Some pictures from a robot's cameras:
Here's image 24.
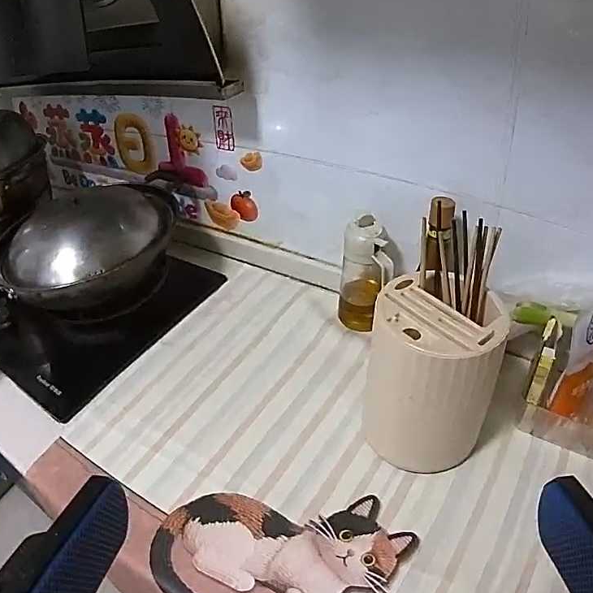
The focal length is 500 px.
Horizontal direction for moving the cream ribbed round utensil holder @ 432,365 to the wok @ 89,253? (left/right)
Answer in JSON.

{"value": "left"}

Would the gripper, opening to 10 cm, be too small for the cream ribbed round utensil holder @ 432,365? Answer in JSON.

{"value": true}

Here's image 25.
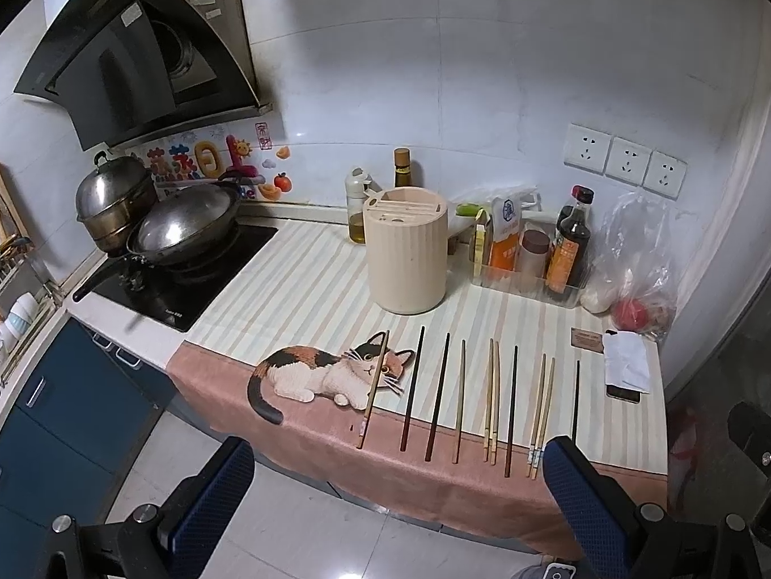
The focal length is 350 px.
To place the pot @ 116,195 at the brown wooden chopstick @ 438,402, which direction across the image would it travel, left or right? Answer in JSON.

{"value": "right"}

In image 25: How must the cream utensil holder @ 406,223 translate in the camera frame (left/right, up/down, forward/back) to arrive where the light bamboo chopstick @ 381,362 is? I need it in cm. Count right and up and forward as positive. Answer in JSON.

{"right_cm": -4.2, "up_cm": -22.5, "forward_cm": 7.7}

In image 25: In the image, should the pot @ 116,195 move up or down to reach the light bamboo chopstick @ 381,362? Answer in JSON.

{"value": "down"}

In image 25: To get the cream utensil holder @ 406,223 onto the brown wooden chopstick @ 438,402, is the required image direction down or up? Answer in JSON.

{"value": "down"}

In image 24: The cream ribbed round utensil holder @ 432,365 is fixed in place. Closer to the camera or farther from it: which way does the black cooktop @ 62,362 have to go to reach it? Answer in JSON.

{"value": "closer"}

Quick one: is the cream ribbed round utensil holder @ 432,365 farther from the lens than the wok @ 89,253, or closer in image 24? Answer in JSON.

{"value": "closer"}

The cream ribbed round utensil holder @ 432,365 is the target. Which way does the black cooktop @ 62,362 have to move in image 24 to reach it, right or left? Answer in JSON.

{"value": "right"}

